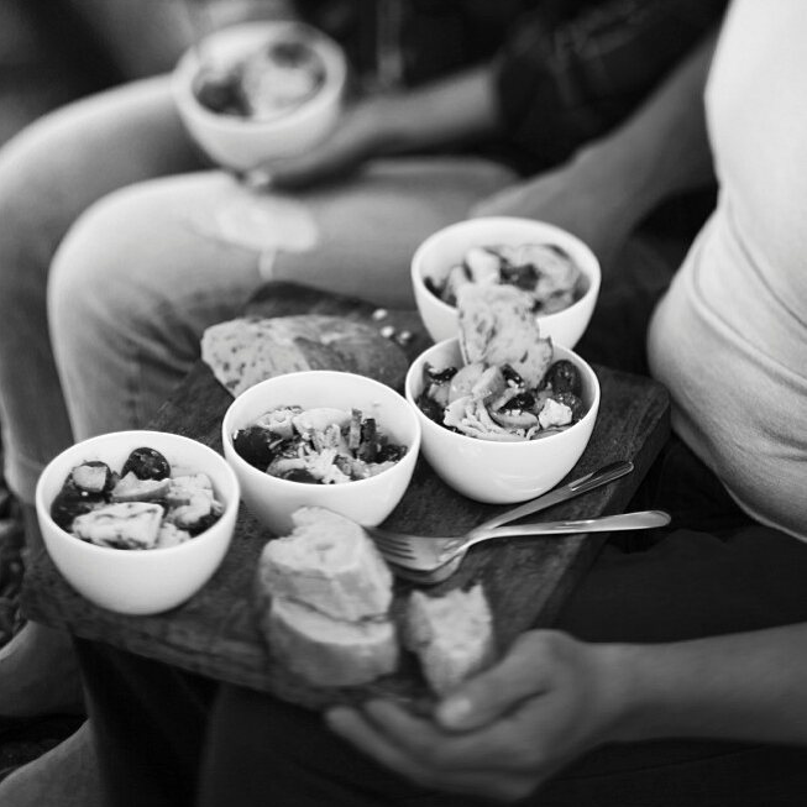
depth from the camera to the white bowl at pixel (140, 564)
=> The camera is 1.23 metres from the white bowl at pixel (140, 564).
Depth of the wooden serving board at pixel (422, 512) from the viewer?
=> That's 1.34 metres.
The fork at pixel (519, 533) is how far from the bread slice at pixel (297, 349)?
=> It's about 0.21 metres.
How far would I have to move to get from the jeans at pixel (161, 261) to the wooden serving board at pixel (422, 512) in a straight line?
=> Straight line: 0.44 metres.
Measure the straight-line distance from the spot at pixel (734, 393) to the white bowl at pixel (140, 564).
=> Somewhere around 0.41 metres.
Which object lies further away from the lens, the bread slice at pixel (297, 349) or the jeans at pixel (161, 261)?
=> The more distant is the jeans.
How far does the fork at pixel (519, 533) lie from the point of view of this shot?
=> 1.31 metres or so.
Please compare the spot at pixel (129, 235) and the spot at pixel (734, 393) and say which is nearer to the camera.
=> The spot at pixel (734, 393), I think.
